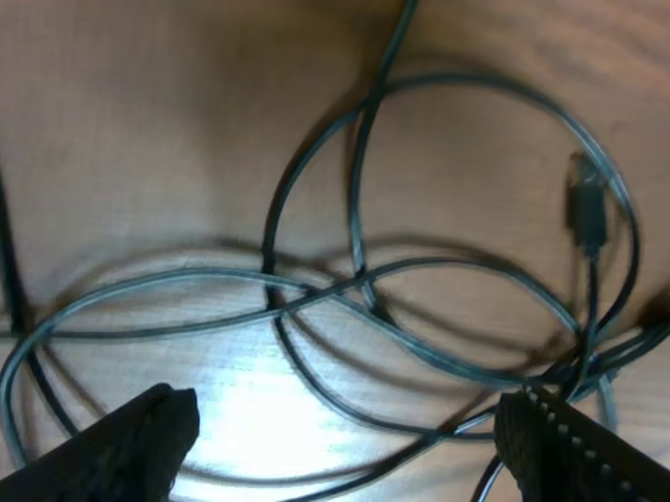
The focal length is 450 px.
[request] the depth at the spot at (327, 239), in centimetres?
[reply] The camera is 18.8 centimetres from the spot at (327, 239).
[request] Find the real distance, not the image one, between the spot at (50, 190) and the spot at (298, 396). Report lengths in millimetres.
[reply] Close to 127 millimetres.
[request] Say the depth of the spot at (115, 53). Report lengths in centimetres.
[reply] The camera is 16.3 centimetres from the spot at (115, 53).
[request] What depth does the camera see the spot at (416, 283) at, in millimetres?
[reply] It's 198 millimetres away.
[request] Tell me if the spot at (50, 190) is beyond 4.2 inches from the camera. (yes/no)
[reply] Yes
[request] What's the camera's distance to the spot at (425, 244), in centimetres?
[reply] The camera is 19.5 centimetres from the spot at (425, 244).
